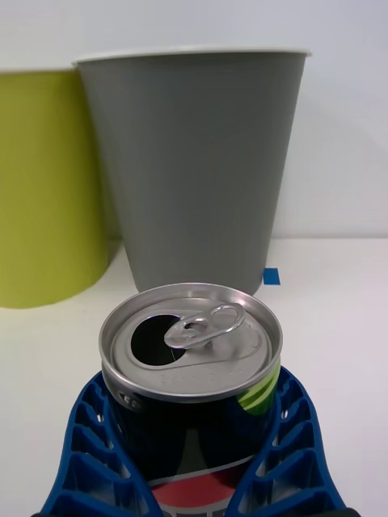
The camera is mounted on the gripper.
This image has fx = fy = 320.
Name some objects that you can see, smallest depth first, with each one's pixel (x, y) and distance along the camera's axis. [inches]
1. gray bin: [193, 145]; 9.2 in
2. yellow-green bin: [52, 245]; 13.0 in
3. blue tape piece: [270, 275]; 15.2 in

